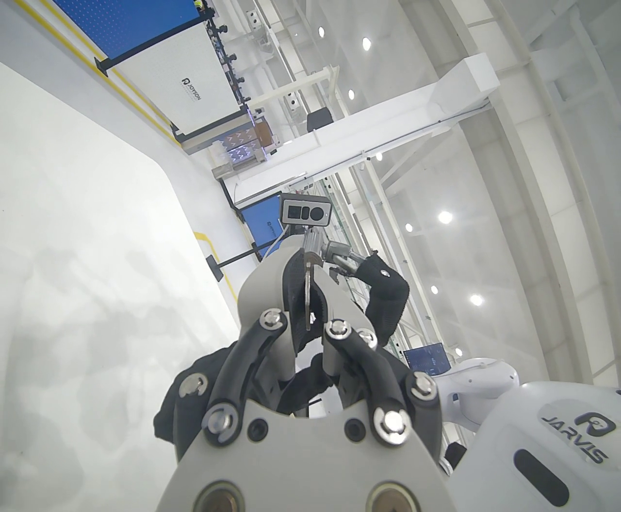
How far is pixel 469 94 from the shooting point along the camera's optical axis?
9.466 feet

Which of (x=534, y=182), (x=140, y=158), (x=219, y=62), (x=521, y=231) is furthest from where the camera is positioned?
(x=521, y=231)

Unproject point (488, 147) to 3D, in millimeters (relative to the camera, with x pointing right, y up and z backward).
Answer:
(2795, 1828, -3391)

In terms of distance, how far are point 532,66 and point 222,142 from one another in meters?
4.446

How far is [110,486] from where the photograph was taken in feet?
0.644

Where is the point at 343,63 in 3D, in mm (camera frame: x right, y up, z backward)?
(762, 4239, -4632)

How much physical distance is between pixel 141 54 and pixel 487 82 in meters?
3.925

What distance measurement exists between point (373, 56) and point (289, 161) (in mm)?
2616

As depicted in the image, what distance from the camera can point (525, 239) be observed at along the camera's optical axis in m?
3.445

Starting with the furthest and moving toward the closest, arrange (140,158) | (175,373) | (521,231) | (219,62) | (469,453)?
1. (521,231)
2. (219,62)
3. (140,158)
4. (175,373)
5. (469,453)

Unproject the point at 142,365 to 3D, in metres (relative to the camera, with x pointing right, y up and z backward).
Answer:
(-0.226, -0.137, -0.307)

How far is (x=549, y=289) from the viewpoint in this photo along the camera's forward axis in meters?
3.447

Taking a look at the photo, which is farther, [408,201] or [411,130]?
[408,201]

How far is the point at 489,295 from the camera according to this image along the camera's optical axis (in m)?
4.054

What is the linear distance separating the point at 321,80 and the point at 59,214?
5.707 metres

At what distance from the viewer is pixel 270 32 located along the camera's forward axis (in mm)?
4463

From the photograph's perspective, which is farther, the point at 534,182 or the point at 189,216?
the point at 534,182

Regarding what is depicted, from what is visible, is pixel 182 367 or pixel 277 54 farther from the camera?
pixel 277 54

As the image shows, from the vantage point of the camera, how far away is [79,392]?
0.213 m

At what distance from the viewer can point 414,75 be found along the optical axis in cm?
364.1

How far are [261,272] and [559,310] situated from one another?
17.489 ft

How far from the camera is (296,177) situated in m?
3.978

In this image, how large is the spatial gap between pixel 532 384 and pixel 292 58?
6643 millimetres
